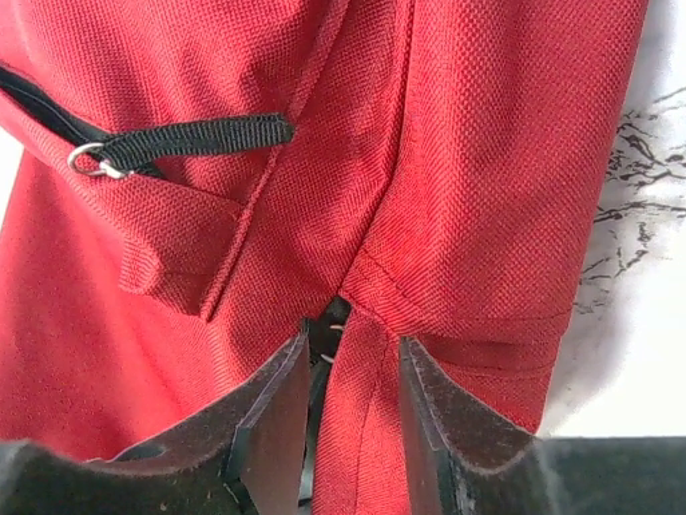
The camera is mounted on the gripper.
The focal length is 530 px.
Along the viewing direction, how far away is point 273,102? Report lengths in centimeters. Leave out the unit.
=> 14.5
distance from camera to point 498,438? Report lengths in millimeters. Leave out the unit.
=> 74
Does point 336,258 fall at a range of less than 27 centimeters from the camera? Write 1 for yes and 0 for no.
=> 1
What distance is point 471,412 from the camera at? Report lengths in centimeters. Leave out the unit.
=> 8.7
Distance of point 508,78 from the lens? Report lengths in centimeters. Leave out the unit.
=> 12.1
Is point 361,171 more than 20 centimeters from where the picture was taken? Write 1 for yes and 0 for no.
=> 0
